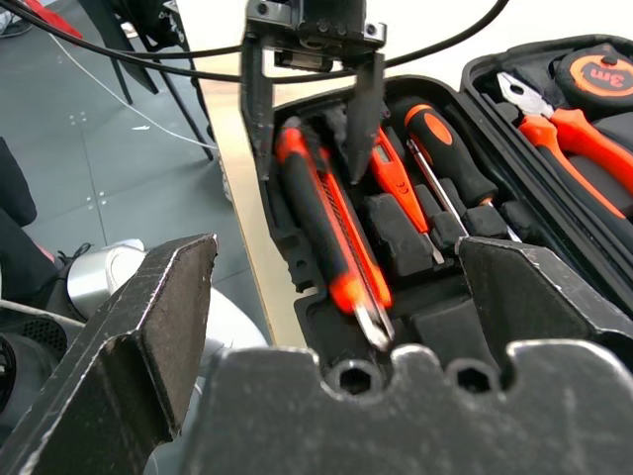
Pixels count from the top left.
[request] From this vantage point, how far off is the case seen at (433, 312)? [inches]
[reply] 7.2 in
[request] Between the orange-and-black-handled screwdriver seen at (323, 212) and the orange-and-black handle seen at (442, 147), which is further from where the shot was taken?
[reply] the orange-and-black handle
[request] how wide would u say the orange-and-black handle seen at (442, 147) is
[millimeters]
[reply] 23 mm
